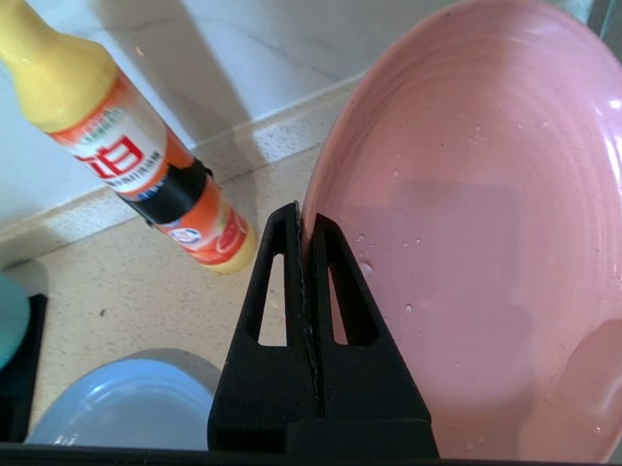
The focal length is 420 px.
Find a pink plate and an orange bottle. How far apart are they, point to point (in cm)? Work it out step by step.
Pink plate: at (488, 188), depth ≈ 18.5 cm
Orange bottle: at (83, 102), depth ≈ 21.6 cm
Offset in the image plane ≈ 19.8 cm
Depth offset = 21.6 − 18.5 = 3.1 cm
Distance = √(offset in the image plane² + depth offset²) = √(19.8² + 3.1²) = 20.0 cm
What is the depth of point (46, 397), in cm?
35.9
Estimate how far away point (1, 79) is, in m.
0.32
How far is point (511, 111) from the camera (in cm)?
17.9
